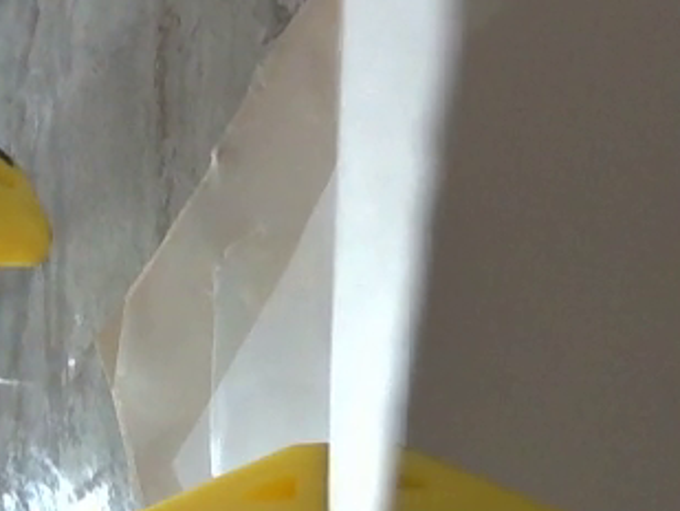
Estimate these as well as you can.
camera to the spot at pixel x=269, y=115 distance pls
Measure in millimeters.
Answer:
Roughly 275 millimeters
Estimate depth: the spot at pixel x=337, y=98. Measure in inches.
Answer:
Roughly 9.8 inches
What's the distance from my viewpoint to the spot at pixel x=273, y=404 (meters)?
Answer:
Roughly 0.250 meters
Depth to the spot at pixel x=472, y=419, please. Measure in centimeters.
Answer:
Roughly 19.3 centimeters
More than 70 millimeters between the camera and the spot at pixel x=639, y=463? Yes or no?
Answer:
Yes
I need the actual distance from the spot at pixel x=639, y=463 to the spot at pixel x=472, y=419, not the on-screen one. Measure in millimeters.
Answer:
Roughly 40 millimeters
